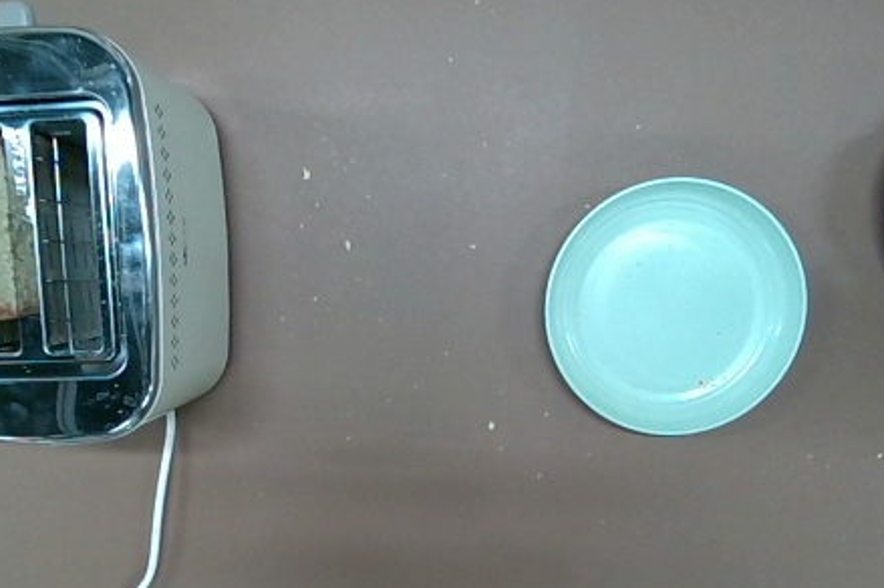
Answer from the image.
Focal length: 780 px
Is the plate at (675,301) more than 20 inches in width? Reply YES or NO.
NO

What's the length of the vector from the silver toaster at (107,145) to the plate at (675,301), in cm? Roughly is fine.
43 centimetres

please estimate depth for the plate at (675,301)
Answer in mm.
609 millimetres

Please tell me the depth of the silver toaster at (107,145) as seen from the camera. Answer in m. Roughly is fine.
0.45 metres

